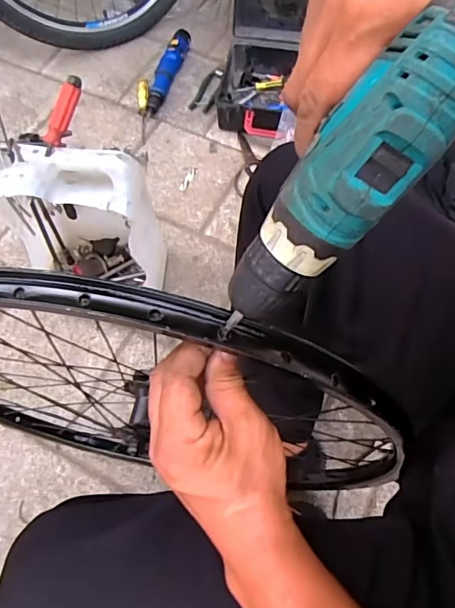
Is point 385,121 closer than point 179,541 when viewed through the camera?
Yes

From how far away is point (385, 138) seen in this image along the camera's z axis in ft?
0.687

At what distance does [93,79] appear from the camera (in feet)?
3.904

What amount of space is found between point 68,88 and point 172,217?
0.424 meters

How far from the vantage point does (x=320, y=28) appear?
0.246 metres

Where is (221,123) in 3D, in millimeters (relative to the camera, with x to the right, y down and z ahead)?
(-15, -420, 1097)

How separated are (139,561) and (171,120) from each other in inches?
39.89

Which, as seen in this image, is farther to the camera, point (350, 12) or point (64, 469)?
point (64, 469)

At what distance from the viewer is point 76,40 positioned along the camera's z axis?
1161 millimetres

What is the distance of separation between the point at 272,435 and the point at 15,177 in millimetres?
544

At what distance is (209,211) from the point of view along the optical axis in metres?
1.025

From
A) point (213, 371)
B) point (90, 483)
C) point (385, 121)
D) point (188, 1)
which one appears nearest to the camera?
point (385, 121)

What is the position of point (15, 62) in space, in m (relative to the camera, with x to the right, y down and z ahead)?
(-0.541, -0.618, 1.199)

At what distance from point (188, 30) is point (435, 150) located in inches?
47.99

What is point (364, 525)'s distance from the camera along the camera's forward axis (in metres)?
0.426

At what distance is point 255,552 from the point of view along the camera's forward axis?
0.289 meters

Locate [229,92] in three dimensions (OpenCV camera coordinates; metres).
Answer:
(0.004, -0.506, 1.128)

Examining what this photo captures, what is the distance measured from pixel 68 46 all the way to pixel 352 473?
1162 millimetres

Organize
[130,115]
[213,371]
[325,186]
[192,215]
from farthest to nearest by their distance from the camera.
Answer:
1. [130,115]
2. [192,215]
3. [213,371]
4. [325,186]

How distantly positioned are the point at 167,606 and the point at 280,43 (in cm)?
115.8

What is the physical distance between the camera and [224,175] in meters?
1.074

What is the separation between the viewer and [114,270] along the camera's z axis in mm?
928

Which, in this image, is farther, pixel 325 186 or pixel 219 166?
pixel 219 166
